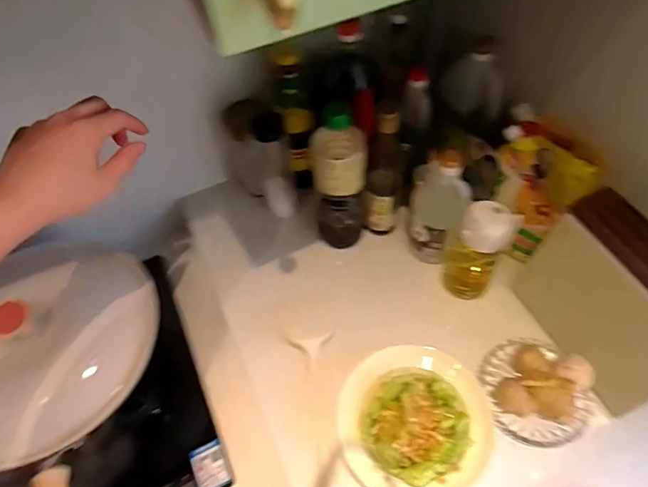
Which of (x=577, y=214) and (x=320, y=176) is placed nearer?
(x=577, y=214)

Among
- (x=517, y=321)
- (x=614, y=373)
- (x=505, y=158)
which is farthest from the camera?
(x=517, y=321)

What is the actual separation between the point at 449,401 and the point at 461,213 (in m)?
0.259

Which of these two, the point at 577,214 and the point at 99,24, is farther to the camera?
the point at 99,24

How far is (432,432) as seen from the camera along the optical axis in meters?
0.565

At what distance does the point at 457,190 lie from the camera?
2.104 ft

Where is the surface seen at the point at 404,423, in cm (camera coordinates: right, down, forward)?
(10.1, 22.7, 57.4)

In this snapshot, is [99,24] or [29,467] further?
[99,24]

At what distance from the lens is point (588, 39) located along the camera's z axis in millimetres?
570

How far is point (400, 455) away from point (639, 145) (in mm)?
476

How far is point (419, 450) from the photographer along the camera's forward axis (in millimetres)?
568

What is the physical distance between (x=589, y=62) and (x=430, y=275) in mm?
415

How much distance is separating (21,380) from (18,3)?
1.556 feet

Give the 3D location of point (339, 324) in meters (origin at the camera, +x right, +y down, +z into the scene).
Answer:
(0.028, 0.144, 0.820)

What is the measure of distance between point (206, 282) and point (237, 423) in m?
0.241

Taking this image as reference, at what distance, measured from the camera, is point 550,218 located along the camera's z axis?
2.220ft

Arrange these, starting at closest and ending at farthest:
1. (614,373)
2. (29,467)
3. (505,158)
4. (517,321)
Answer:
(29,467)
(614,373)
(505,158)
(517,321)

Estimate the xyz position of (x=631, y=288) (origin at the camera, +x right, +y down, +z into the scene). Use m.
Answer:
(0.369, 0.054, 0.542)

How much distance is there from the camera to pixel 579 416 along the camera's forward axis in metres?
0.600

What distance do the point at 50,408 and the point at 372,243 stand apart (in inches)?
20.92

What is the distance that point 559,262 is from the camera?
2.042 ft

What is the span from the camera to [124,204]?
3.046 ft

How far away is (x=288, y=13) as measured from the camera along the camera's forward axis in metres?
0.269
